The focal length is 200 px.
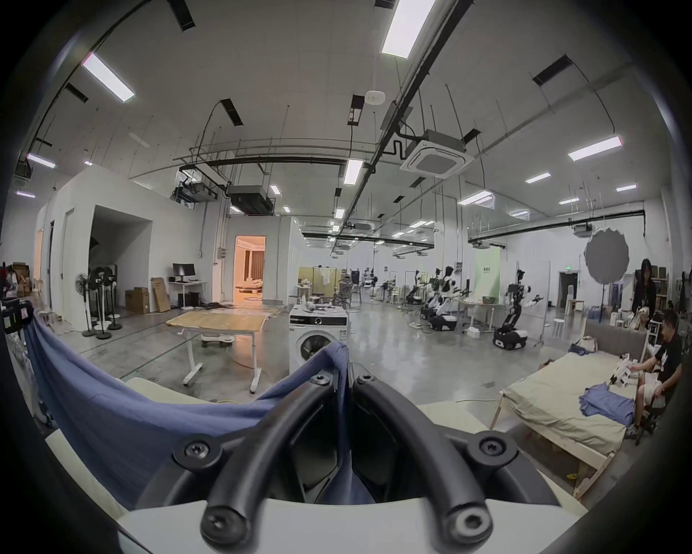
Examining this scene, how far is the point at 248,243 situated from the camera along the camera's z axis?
6.888 meters

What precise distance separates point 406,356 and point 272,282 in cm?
512.1

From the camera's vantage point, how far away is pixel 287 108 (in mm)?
3873

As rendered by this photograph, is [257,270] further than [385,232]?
No

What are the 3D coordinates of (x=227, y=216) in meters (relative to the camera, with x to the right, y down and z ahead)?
(-4.163, -2.153, 6.218)

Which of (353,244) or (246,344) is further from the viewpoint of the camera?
(353,244)

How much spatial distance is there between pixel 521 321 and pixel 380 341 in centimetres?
307.5

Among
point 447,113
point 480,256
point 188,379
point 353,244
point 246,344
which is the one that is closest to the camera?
point 188,379

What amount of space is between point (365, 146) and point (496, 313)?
590.9cm

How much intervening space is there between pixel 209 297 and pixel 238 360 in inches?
169.30

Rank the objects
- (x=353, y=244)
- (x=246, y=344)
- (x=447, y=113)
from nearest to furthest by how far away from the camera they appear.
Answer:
1. (x=246, y=344)
2. (x=447, y=113)
3. (x=353, y=244)

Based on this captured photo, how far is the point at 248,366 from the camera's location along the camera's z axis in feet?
7.762

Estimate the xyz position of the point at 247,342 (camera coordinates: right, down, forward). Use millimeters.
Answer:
(-1727, 1142, 3217)

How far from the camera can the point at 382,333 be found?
447.3 centimetres

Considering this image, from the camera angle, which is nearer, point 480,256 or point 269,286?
point 480,256

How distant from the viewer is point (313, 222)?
331.64 inches

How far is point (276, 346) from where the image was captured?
324.0cm

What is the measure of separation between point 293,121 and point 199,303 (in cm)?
600.5

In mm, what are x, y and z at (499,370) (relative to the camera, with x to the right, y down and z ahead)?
(2290, 1390, 2300)

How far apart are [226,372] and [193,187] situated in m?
5.319

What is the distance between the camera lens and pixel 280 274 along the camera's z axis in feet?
22.034

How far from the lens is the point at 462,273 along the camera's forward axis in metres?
6.636

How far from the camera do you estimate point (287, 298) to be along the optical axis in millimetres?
6719
